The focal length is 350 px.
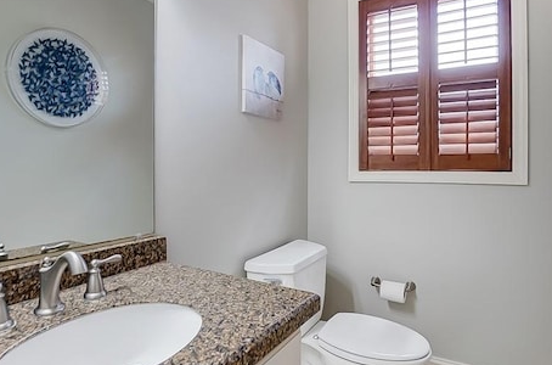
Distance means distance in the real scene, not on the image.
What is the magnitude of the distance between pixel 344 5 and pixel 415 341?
1915mm

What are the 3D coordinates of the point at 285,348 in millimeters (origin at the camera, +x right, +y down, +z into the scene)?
(21, 385, 808)

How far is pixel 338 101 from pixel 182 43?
44.5 inches

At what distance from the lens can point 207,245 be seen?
1470mm

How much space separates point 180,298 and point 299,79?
64.8 inches

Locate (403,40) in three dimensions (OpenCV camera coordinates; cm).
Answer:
(73, -81, 199)

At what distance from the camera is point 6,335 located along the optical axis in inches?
27.2

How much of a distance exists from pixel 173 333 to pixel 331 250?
1.51m

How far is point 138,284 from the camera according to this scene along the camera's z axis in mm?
1004

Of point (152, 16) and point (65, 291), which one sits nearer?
point (65, 291)

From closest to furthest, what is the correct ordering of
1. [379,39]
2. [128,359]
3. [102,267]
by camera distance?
1. [128,359]
2. [102,267]
3. [379,39]

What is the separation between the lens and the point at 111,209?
1.15 meters

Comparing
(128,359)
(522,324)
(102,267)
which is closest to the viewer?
(128,359)

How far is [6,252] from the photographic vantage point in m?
0.89

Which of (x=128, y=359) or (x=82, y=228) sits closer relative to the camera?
(x=128, y=359)

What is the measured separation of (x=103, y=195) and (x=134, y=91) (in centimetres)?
36

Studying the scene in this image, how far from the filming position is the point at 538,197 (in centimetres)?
168

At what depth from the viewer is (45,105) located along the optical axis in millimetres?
985

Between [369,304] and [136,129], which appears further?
[369,304]

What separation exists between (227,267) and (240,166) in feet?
1.55

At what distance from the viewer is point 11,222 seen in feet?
2.97

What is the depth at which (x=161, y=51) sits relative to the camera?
4.10ft

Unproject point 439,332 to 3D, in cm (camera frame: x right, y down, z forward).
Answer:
(90, 83, 191)
